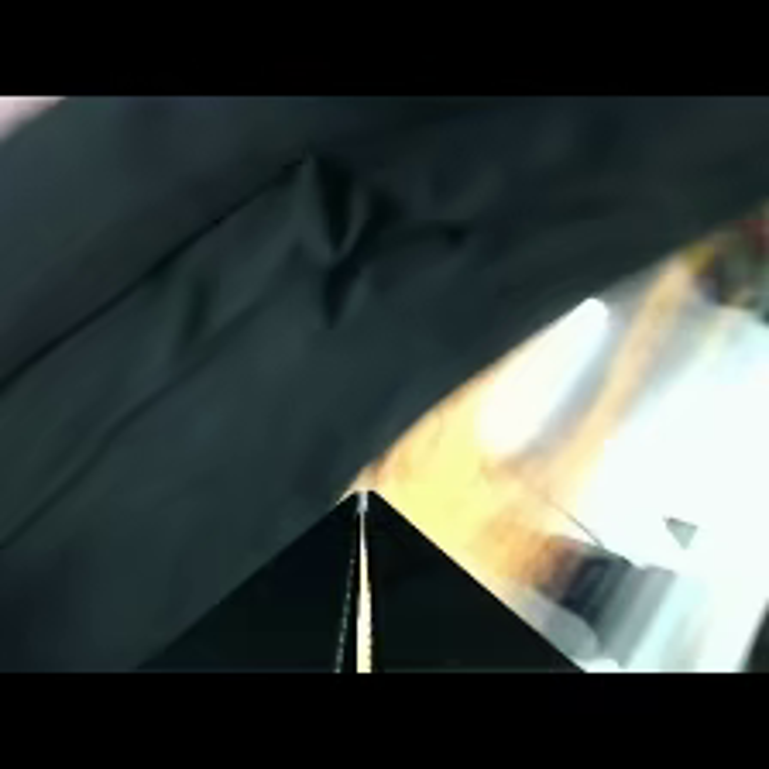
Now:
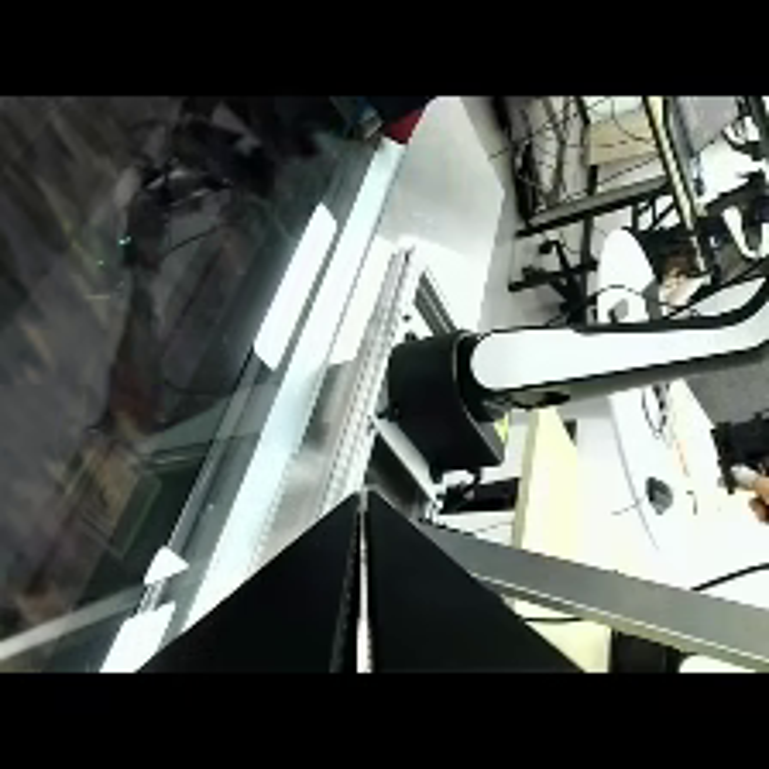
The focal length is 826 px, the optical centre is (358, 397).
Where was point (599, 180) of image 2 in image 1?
out of view
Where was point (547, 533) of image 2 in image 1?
out of view
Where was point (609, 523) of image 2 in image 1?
out of view
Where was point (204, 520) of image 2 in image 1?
out of view
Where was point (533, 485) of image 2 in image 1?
out of view
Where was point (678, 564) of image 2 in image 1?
out of view
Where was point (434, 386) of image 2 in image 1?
out of view
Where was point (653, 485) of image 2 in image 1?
out of view
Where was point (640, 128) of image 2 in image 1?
out of view
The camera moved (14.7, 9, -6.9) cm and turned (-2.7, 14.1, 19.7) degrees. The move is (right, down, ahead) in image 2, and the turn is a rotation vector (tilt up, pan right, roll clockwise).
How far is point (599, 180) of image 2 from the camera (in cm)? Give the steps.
Match in image 1: out of view, so can't triangulate
Depth by eye ≈ 405.5 cm
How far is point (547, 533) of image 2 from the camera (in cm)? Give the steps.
Match in image 1: out of view, so can't triangulate
Depth by eye ≈ 108.1 cm
